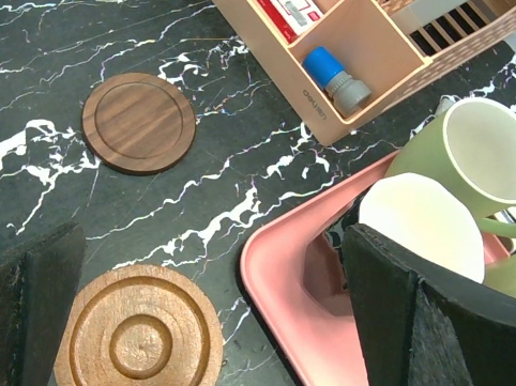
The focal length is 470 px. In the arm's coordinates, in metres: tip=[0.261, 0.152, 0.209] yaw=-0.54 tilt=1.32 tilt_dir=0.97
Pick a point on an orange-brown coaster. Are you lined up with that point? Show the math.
Orange-brown coaster: at (138, 363)
Spot straight below the gripper: (156, 319)
Gap right in the picture ≈ -0.010 m
Gap up in the picture ≈ -0.028 m
Picture right, in the arm's axes = (cos(yaw), sin(yaw)) = (cos(-0.54), sin(-0.54)) = (0.858, -0.514)
Picture up, in the arm's axes = (-sin(yaw), cos(yaw)) = (0.514, 0.858)
Move = gap right × picture right + gap up × picture up = -0.010 × (0.858, -0.514) + (-0.028) × (0.514, 0.858) = (-0.023, -0.019) m
Goal = tip + move = (0.261, 0.152) + (-0.023, -0.019) = (0.238, 0.133) m
Distance to move = √((-0.023)² + (-0.019)²) = 0.030 m
Lined up (within 0.02 m)? 0.030 ≥ 0.02, so no
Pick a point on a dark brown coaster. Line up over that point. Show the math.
Dark brown coaster: at (138, 111)
Spot straight below the gripper: (156, 319)
Gap right in the picture ≈ -0.025 m
Gap up in the picture ≈ 0.160 m
Picture right, in the arm's axes = (cos(yaw), sin(yaw)) = (cos(-0.54), sin(-0.54)) = (0.858, -0.514)
Picture up, in the arm's axes = (-sin(yaw), cos(yaw)) = (0.514, 0.858)
Move = gap right × picture right + gap up × picture up = -0.025 × (0.858, -0.514) + 0.160 × (0.514, 0.858) = (0.061, 0.150) m
Goal = tip + move = (0.261, 0.152) + (0.061, 0.150) = (0.322, 0.302) m
Distance to move = √(0.061² + 0.150²) = 0.162 m
Lined up before moving (within 0.02 m)? 0.162 ≥ 0.02, so no
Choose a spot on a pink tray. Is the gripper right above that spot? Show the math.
Pink tray: at (292, 277)
Spot straight below the gripper: (156, 319)
Gap right in the picture ≈ 0.101 m
Gap up in the picture ≈ 0.034 m
Picture right, in the arm's axes = (cos(yaw), sin(yaw)) = (cos(-0.54), sin(-0.54)) = (0.858, -0.514)
Picture up, in the arm's axes = (-sin(yaw), cos(yaw)) = (0.514, 0.858)
Move = gap right × picture right + gap up × picture up = 0.101 × (0.858, -0.514) + 0.034 × (0.514, 0.858) = (0.104, -0.023) m
Goal = tip + move = (0.261, 0.152) + (0.104, -0.023) = (0.365, 0.129) m
Distance to move = √(0.104² + (-0.023)²) = 0.107 m
Lined up (within 0.02 m)? 0.107 ≥ 0.02, so no
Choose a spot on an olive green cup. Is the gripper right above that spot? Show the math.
Olive green cup: at (472, 151)
Spot straight below the gripper: (156, 319)
Gap right in the picture ≈ 0.221 m
Gap up in the picture ≈ 0.117 m
Picture right, in the arm's axes = (cos(yaw), sin(yaw)) = (cos(-0.54), sin(-0.54)) = (0.858, -0.514)
Picture up, in the arm's axes = (-sin(yaw), cos(yaw)) = (0.514, 0.858)
Move = gap right × picture right + gap up × picture up = 0.221 × (0.858, -0.514) + 0.117 × (0.514, 0.858) = (0.250, -0.013) m
Goal = tip + move = (0.261, 0.152) + (0.250, -0.013) = (0.511, 0.139) m
Distance to move = √(0.250² + (-0.013)²) = 0.250 m
Lined up (within 0.02 m)? 0.250 ≥ 0.02, so no
